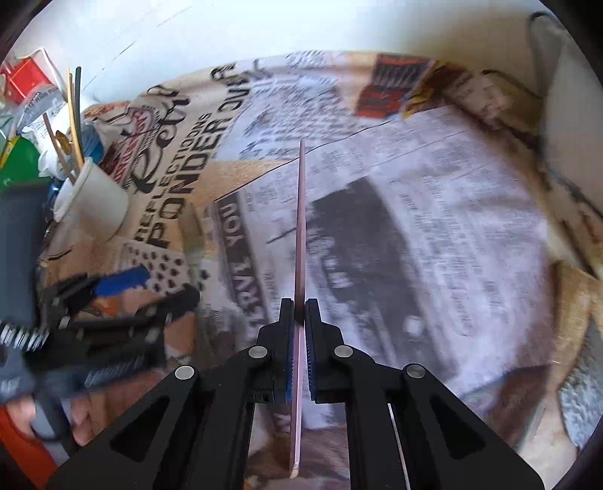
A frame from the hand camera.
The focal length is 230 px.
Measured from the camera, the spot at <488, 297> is 12.5 cm away.
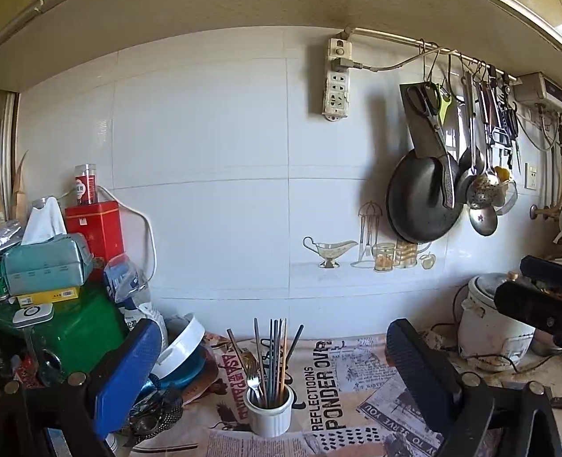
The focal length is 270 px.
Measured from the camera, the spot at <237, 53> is 54.3 cm away.
